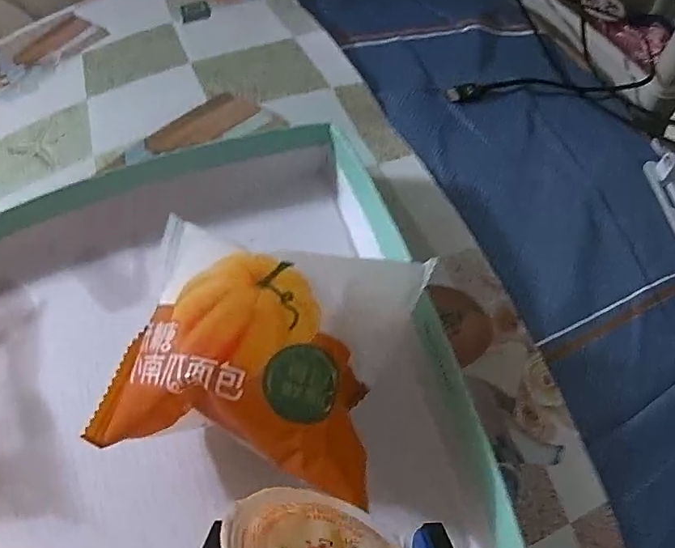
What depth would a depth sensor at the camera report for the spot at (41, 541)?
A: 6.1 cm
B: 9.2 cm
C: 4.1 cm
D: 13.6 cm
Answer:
D
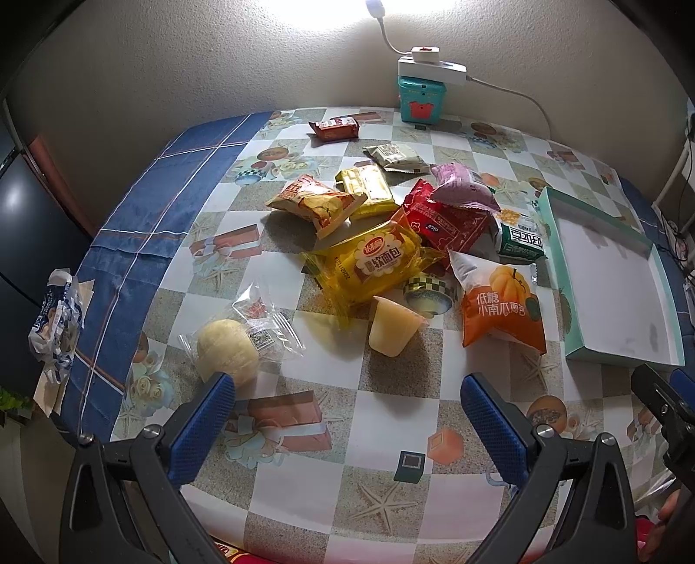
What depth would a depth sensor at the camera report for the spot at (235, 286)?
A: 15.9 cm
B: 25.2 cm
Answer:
B
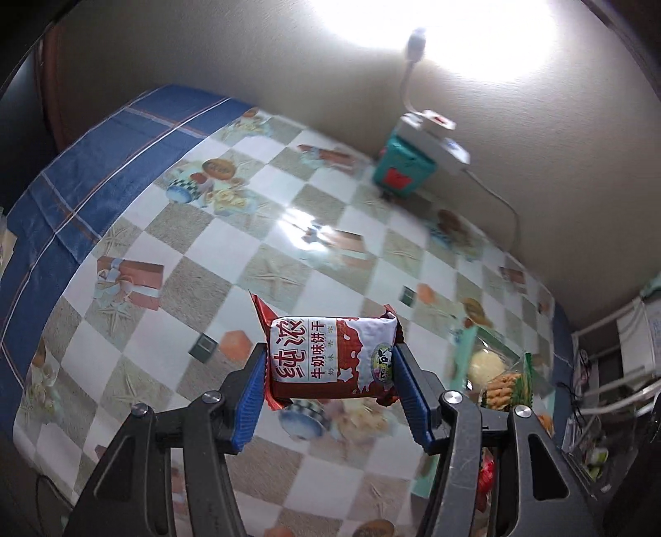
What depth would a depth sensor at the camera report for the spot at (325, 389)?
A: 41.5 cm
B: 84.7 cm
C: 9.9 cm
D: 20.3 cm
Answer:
C
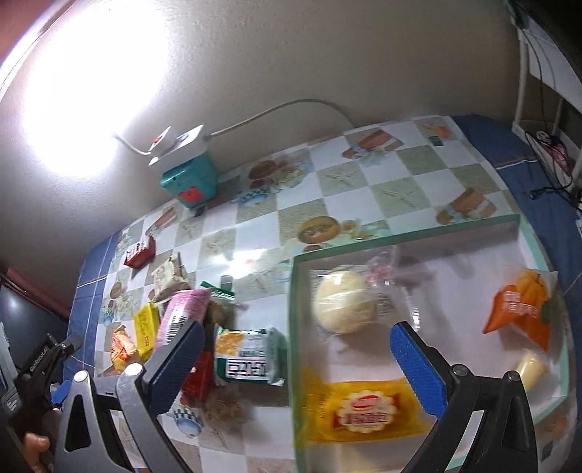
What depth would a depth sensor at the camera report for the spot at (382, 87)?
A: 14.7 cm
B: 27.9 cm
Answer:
B
